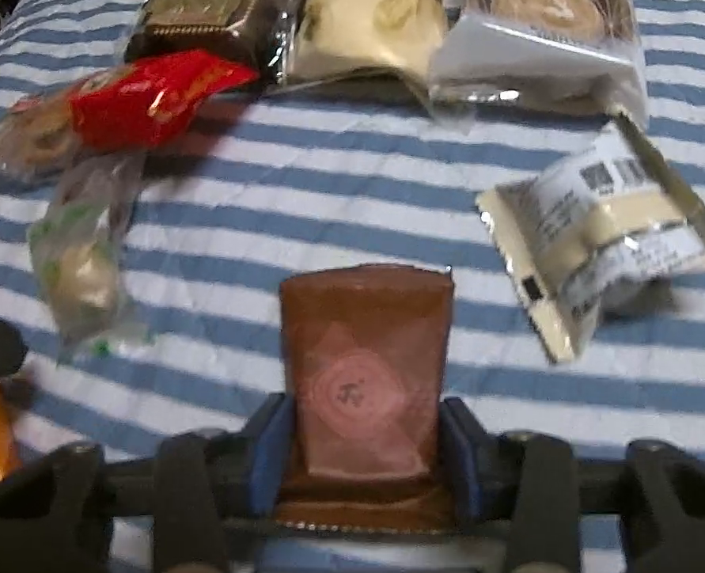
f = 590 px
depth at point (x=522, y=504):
3in
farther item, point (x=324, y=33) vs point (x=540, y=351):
Point (x=324, y=33)
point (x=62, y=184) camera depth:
8in
